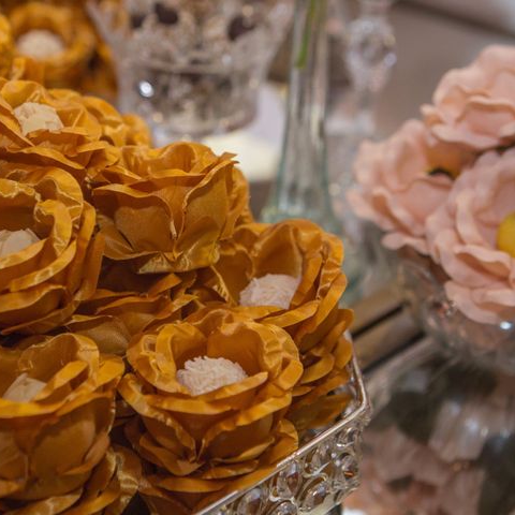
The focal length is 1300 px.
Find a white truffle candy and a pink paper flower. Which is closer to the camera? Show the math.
White truffle candy: pixel (209, 374), depth ≈ 43.3 cm
Pink paper flower: pixel (403, 184), depth ≈ 60.8 cm
Compare the depths: 43.3 < 60.8
Closer to the camera: white truffle candy
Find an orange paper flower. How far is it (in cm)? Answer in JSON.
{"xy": [297, 308], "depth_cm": 46.4}
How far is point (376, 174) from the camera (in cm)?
62.5
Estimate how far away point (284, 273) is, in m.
0.502
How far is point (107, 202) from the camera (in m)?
0.458
